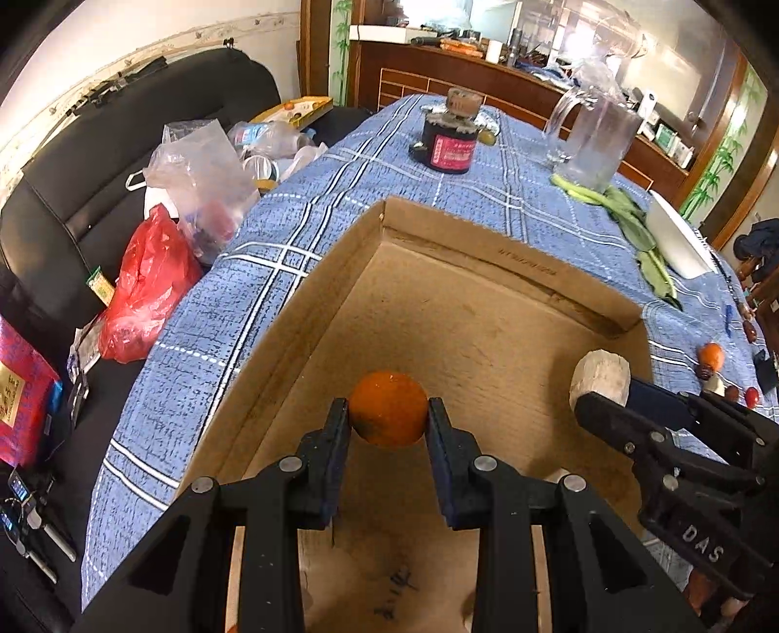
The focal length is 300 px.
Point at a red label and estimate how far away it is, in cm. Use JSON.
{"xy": [450, 152], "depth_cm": 25.4}
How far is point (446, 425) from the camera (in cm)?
9.7
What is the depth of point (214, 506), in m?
0.057
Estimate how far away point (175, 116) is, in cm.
53.6
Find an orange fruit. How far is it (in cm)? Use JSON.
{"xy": [388, 403], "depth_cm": 10.6}
